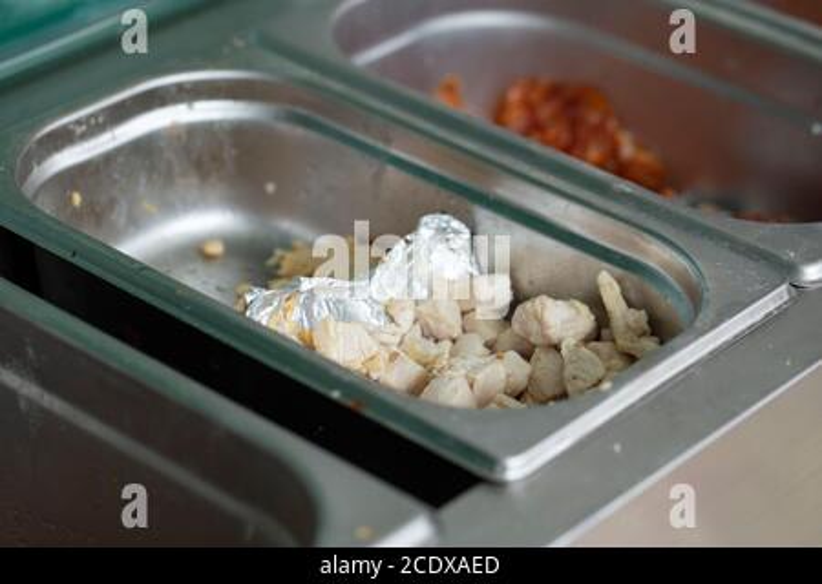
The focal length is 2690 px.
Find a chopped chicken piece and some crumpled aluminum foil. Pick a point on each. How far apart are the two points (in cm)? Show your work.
Chopped chicken piece: at (625, 320), depth ~ 115.5 cm
Crumpled aluminum foil: at (382, 285), depth ~ 119.9 cm
Gap across the image ~ 10.6 cm
Depth gap = 119.9 - 115.5 = 4.4 cm
Distance = sqrt(gap across the image**2 + depth gap**2) = sqrt(10.6**2 + 4.4**2) = 11.5 cm
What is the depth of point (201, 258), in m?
1.280
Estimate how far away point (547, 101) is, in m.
1.403
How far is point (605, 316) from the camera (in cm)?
118.7
